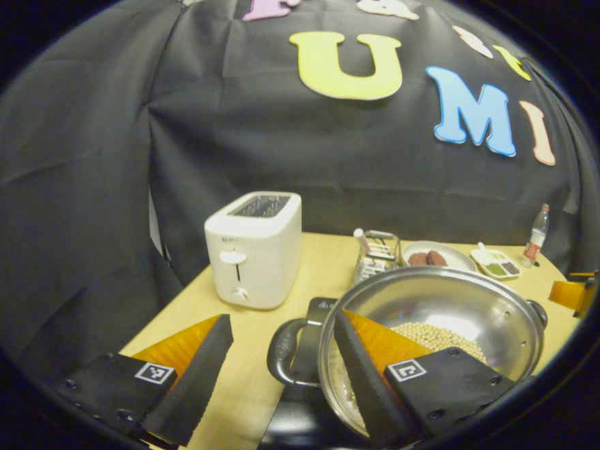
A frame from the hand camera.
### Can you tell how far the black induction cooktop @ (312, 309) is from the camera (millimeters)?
317 mm

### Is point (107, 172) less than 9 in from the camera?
no

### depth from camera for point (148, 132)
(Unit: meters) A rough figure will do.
0.54 m

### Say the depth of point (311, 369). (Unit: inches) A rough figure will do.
8 in

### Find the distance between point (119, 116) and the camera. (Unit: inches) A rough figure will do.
16 in

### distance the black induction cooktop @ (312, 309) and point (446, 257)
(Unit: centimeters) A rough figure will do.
47 cm

